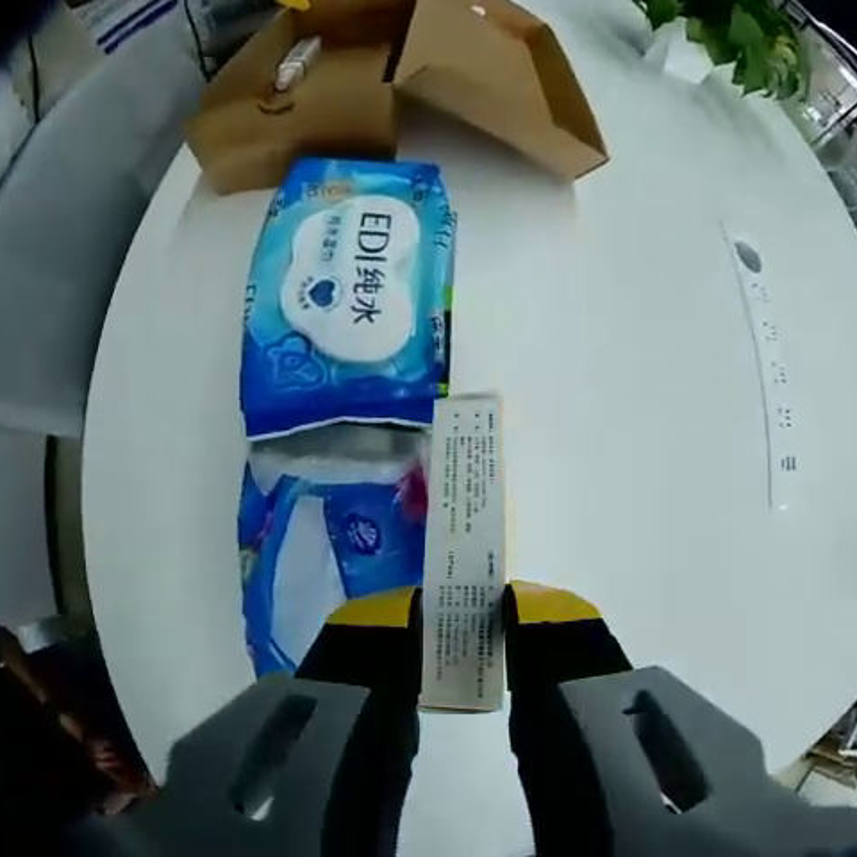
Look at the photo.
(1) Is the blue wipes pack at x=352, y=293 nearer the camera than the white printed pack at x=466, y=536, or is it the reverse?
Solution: white printed pack
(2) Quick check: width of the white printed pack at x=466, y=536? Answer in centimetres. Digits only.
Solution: 2.6
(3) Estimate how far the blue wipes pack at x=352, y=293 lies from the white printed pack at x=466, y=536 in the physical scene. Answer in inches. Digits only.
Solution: 5.3
